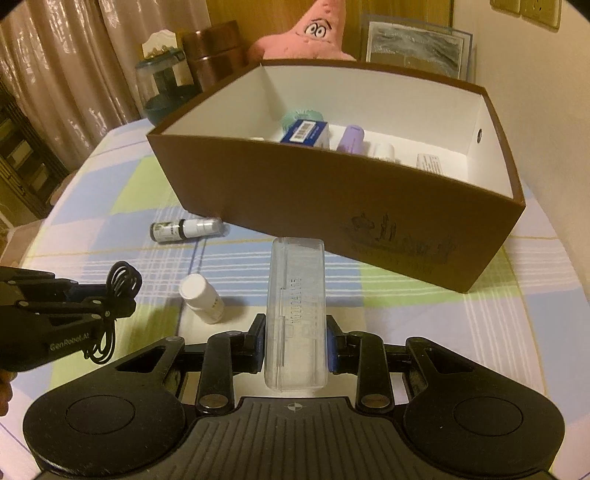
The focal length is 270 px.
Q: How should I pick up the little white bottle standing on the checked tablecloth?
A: Gently, by its sides
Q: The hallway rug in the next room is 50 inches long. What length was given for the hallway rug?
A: 50 inches
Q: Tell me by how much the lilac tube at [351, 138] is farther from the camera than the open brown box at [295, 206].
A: approximately 107 millimetres
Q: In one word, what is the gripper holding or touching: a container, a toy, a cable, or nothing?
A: Container
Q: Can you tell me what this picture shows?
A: A black gripper holds a clear plastic container over a pastel checked tablecloth, with small bottles, an open brown box of items and a pink star plush beyond it.
